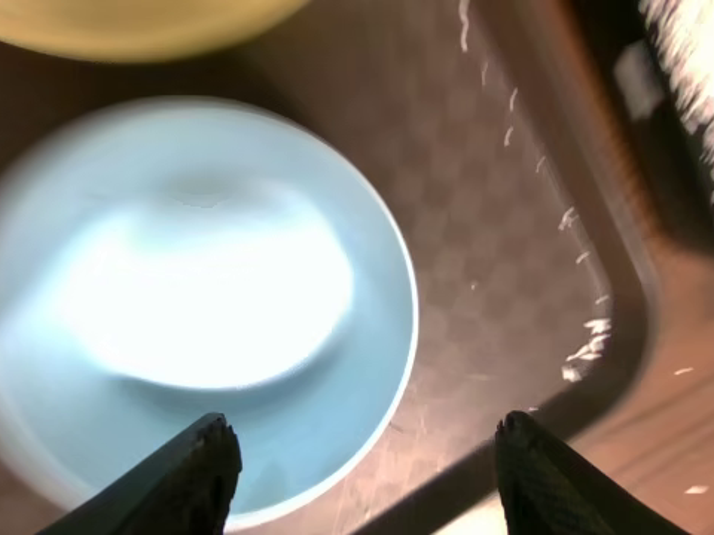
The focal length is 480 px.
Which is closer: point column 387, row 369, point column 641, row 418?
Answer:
point column 387, row 369
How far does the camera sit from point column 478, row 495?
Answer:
0.205 metres
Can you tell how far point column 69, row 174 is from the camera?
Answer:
0.161 metres
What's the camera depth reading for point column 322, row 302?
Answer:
0.182 metres
